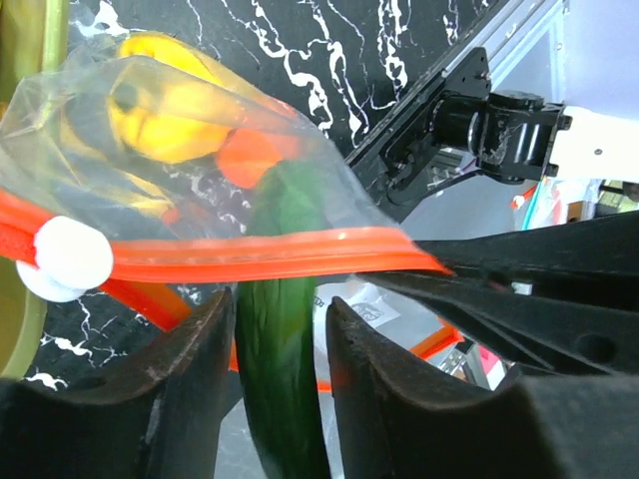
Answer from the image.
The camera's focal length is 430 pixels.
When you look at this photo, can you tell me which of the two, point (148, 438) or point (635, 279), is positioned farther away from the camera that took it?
Point (635, 279).
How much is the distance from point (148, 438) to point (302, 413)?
7.0 centimeters.
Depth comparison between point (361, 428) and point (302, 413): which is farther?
Point (302, 413).
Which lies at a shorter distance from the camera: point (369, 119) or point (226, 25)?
Point (226, 25).
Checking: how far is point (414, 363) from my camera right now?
8.6 centimeters.
